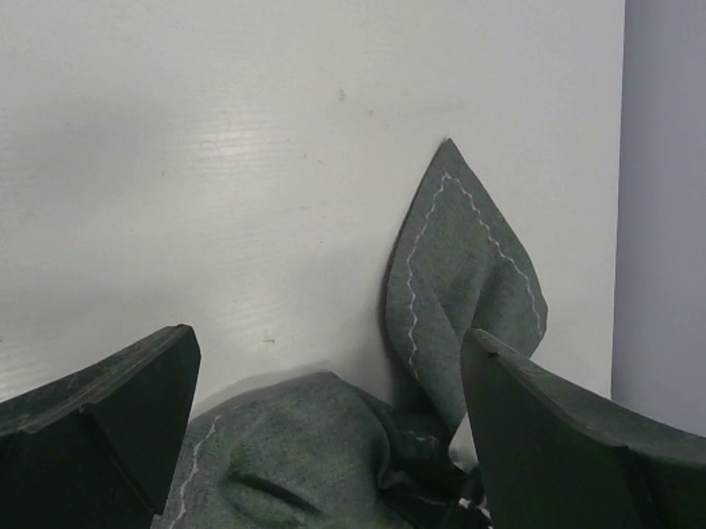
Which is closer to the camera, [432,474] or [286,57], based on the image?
[286,57]

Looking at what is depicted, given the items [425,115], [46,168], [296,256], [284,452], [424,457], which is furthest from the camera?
[425,115]

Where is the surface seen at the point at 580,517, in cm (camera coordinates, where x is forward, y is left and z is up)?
(7.1, -3.1, -3.4)

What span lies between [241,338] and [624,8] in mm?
666

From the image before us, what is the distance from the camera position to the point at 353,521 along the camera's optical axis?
36.7 cm

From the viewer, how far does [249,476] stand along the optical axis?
313 mm

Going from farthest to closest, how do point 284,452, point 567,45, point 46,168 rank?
point 567,45
point 284,452
point 46,168

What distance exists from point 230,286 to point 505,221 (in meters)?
0.291

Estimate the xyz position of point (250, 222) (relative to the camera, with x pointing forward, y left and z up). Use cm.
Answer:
(31.9, 6.2, 2.5)

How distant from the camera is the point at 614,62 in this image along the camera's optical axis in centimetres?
67.8

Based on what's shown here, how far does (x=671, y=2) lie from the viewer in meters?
0.695

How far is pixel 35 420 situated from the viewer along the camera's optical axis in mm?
78

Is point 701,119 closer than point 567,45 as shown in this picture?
No

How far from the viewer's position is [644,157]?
0.746 metres

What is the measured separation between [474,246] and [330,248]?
15.4cm

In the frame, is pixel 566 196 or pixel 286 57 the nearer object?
pixel 286 57

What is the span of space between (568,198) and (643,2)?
0.322 metres

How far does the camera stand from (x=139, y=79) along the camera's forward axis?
0.868 feet

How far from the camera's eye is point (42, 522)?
73 mm

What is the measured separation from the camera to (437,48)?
0.427 m

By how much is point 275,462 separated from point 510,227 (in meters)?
0.336

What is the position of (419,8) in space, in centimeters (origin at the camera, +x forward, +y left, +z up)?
(40.7, -5.1, 19.5)

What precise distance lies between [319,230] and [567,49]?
403 millimetres
